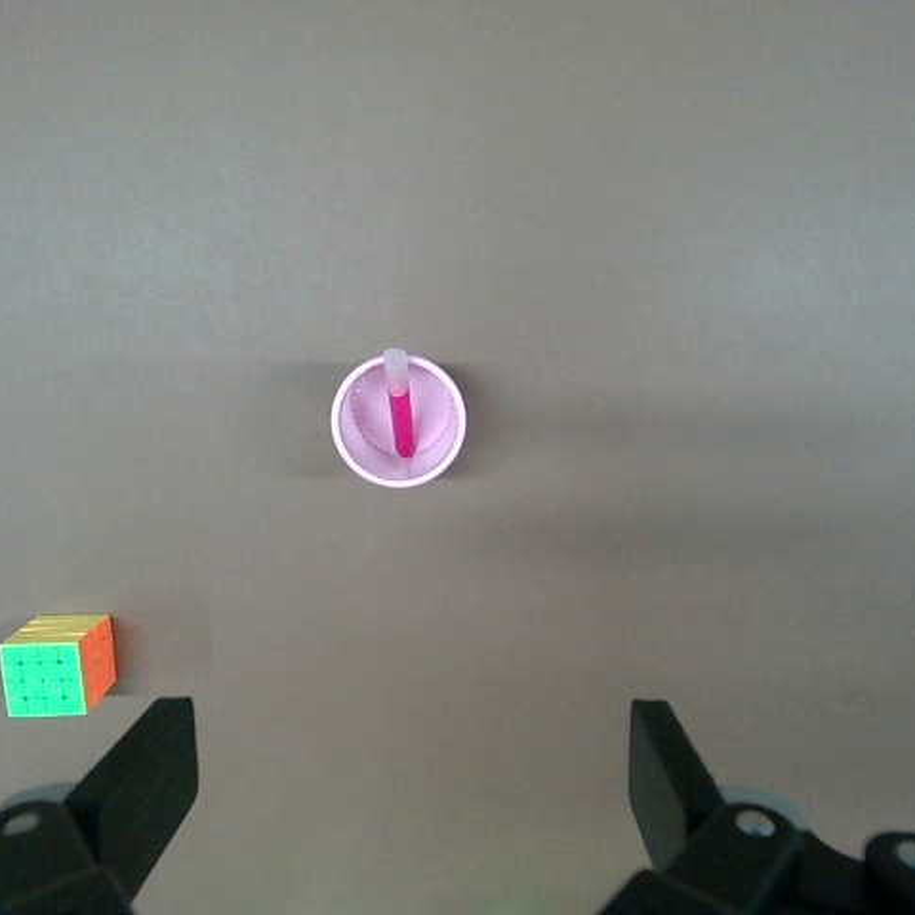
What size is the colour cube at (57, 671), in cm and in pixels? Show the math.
Physical span ≈ 7.9 cm
Opposite edges: (53, 617), (61, 716)
Span in the image = √((61 − 53)² + (716 − 617)²) = 99 px
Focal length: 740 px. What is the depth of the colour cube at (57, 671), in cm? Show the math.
Depth = focal length × physical span / span in the image = 740 × 7.9 / 99 = 59.1 cm
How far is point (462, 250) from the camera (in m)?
0.57
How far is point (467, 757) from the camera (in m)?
0.65
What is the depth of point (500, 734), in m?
0.65
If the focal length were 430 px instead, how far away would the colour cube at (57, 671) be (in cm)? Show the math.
Depth = focal length × physical span / span in the image = 430 × 7.9 / 99 = 34.3 cm
